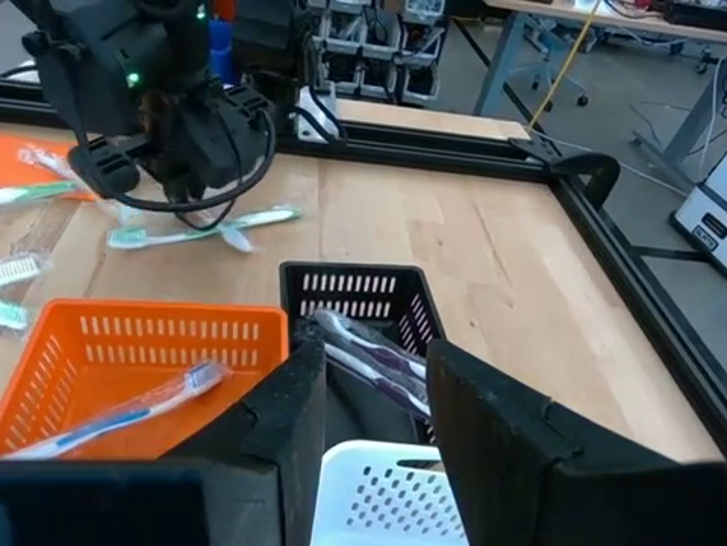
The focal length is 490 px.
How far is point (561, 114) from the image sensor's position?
325.0 cm

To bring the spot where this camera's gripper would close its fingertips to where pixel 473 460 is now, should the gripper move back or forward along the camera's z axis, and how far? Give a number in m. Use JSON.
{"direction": "back", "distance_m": 0.029}

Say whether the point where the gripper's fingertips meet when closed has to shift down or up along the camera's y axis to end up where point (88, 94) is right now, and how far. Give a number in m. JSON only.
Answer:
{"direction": "up", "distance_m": 0.124}

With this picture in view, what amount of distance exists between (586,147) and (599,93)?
1.066 metres

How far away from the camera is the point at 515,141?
0.686 m

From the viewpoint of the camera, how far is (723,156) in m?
2.239

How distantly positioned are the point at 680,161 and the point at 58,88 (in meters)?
3.168

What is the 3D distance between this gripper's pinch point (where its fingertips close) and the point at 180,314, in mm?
239

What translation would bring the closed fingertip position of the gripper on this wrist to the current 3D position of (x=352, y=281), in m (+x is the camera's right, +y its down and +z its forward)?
(-0.012, -0.013, 0.272)

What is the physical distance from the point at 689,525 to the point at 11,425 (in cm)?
29.3

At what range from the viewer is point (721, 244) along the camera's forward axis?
7.116 feet

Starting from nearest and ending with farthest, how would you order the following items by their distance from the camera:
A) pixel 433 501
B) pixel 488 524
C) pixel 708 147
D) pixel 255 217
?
1. pixel 488 524
2. pixel 433 501
3. pixel 255 217
4. pixel 708 147

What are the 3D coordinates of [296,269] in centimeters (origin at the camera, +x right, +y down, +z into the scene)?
(-5.1, -0.3, 36.5)

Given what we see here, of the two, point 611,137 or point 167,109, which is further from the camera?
point 611,137

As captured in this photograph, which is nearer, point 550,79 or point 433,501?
point 433,501

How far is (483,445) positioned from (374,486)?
17.8 cm

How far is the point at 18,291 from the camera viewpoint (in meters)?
0.357

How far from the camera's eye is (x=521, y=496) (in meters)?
0.066

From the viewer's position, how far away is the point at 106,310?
0.992ft

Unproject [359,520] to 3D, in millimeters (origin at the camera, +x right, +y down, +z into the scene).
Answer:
(-2, 126, 247)

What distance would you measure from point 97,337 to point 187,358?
6.0 cm

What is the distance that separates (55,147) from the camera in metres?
0.506

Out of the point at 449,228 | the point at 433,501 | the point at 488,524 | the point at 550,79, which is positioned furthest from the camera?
the point at 550,79

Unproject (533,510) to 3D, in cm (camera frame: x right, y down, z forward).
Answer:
(2.1, 3.0, 6.3)

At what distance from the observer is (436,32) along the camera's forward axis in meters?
2.043

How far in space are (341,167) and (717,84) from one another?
2.717m

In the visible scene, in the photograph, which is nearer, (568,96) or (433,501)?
(433,501)
